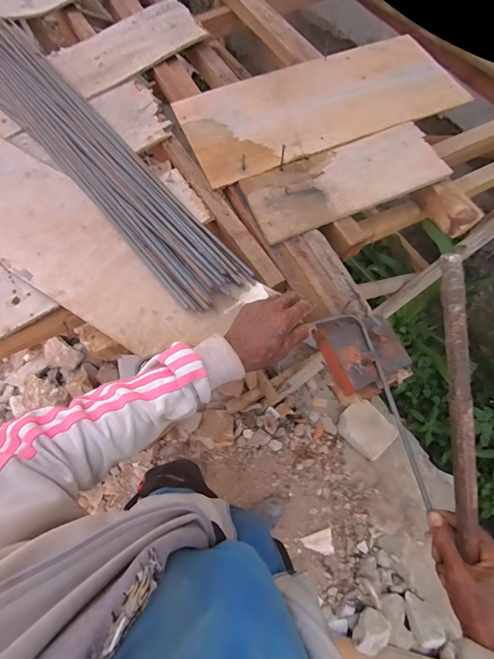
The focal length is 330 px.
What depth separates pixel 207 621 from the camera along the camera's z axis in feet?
0.731

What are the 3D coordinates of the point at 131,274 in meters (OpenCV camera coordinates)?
(-0.193, -0.092, 0.552)

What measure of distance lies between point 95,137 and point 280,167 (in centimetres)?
36.6

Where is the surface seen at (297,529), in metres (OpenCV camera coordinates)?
(0.203, 0.800, 1.319)

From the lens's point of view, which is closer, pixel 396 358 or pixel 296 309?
pixel 296 309

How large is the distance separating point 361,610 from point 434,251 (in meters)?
1.321

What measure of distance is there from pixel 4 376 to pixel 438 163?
1.804 meters

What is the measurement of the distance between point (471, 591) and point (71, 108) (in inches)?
39.42

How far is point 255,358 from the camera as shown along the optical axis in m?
0.419

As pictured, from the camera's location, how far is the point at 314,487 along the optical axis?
134.7 centimetres

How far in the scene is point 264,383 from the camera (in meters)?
1.425

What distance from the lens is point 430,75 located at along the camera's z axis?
0.712 meters

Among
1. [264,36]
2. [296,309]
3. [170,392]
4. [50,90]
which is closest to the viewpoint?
[170,392]

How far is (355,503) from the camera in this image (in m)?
1.324

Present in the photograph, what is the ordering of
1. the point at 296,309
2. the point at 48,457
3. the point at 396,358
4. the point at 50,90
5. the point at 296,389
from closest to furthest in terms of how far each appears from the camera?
the point at 48,457
the point at 296,309
the point at 396,358
the point at 50,90
the point at 296,389

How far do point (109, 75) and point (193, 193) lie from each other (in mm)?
398

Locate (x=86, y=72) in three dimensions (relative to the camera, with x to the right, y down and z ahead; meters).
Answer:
(-0.364, -0.584, 0.747)

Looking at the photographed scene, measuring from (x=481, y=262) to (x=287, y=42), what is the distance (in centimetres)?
120.1

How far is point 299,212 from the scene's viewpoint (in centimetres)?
58.0

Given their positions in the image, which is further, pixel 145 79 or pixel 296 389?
pixel 296 389

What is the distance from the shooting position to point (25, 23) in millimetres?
874

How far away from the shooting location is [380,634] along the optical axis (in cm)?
108.5

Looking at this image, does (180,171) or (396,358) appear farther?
(180,171)
